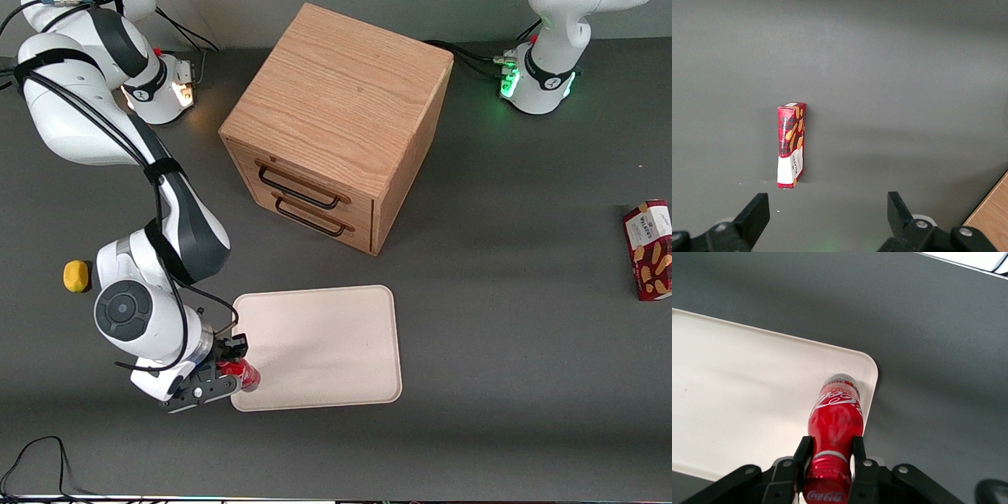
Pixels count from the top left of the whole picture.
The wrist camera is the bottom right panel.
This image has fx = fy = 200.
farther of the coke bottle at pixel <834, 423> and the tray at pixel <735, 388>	tray
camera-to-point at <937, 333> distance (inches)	12.8
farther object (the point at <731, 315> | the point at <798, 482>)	point at <731, 315>
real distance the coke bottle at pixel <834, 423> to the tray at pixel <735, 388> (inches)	10.2
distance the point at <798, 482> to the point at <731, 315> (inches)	12.6
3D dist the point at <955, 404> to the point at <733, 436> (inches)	14.9
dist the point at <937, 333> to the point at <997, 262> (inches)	5.5
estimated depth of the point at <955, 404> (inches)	13.0
